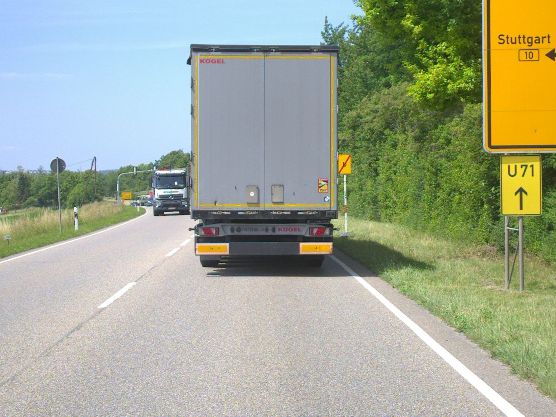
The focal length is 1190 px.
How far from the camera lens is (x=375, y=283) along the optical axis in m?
19.4

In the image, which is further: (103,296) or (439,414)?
(103,296)

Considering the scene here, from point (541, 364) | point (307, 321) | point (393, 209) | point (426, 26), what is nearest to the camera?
point (541, 364)

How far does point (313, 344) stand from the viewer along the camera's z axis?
1187cm

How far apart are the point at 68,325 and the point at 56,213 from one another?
137 feet

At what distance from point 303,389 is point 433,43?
32446mm

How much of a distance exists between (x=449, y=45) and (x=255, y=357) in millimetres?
27476

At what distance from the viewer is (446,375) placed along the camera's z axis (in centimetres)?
991

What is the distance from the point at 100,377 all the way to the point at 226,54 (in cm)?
1083

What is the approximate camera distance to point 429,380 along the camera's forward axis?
9690 millimetres

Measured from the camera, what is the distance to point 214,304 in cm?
1581

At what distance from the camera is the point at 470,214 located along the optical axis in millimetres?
31495

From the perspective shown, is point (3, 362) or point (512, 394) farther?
point (3, 362)

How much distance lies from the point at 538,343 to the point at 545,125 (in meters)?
6.84

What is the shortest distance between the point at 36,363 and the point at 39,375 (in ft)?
2.44

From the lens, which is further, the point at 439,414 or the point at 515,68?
the point at 515,68

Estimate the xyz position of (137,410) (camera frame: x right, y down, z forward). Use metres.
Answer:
(-0.97, 1.39, 8.27)

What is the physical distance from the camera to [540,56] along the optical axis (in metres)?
17.3

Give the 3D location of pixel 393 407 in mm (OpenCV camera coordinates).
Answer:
(825, 1404, 8464)

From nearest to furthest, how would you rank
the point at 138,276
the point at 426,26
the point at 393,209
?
the point at 138,276 → the point at 426,26 → the point at 393,209

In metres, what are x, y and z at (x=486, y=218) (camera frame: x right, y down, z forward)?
(5.22, 0.25, 29.83)

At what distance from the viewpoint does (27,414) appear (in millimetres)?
8114

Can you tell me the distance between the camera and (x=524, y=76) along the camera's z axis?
57.0 feet
